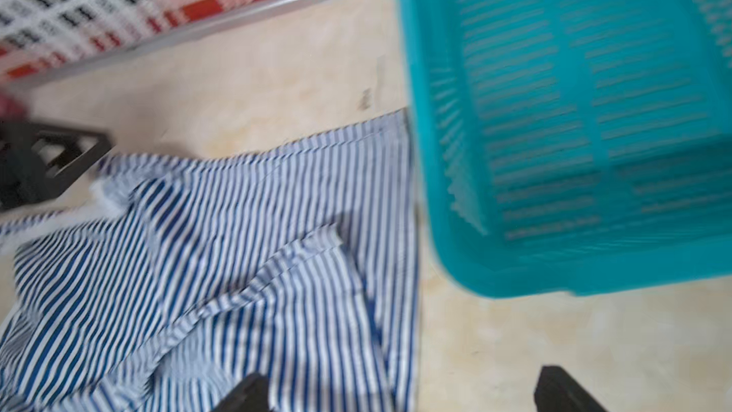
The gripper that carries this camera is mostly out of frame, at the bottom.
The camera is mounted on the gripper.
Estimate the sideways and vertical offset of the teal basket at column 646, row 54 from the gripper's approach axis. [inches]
8.3 in right, 2.6 in up

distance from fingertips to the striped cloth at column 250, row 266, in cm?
28.1 cm

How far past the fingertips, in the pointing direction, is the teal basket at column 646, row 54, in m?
0.256 m

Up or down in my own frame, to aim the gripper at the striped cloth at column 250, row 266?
down

